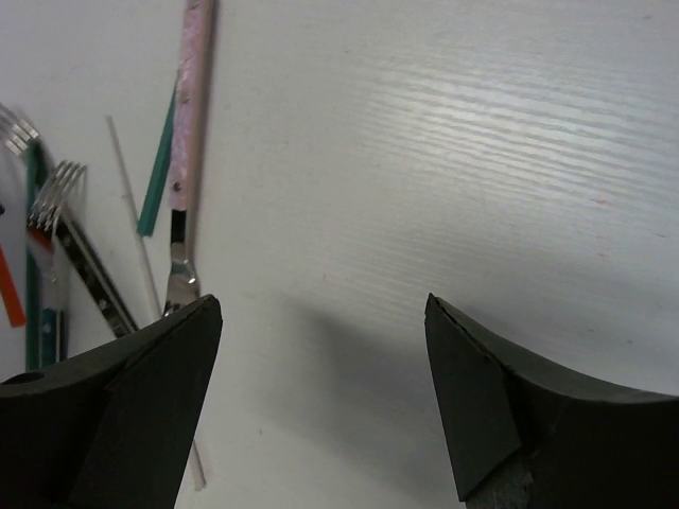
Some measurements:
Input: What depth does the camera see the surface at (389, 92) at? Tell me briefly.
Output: The camera depth at the surface at (389, 92) is 7.4 in.
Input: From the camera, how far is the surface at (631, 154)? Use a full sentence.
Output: In camera coordinates, the surface at (631, 154) has a depth of 6.2 in.
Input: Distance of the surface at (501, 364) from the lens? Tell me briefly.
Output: The depth of the surface at (501, 364) is 3.4 in.
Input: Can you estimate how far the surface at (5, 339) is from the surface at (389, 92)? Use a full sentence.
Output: The distance from the surface at (389, 92) to the surface at (5, 339) is 12.9 in.
